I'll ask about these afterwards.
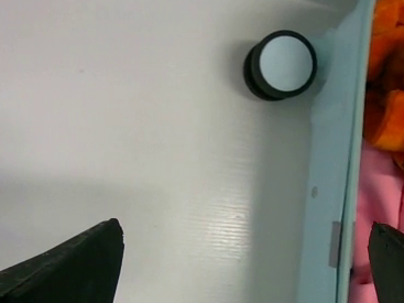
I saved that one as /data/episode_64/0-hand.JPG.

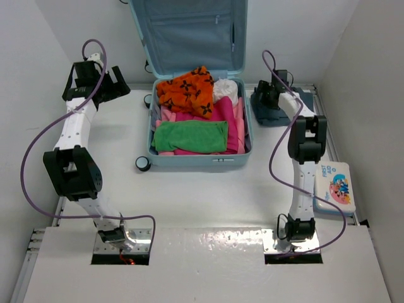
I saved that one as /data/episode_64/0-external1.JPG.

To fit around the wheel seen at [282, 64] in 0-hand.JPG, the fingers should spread 6.6 centimeters.
